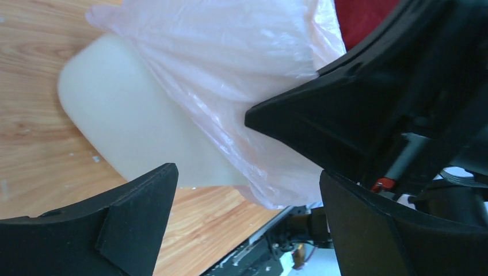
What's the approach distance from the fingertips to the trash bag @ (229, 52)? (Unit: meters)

Around 0.050 m to go.

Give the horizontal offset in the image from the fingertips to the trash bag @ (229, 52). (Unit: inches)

About 0.4 in left, I think.

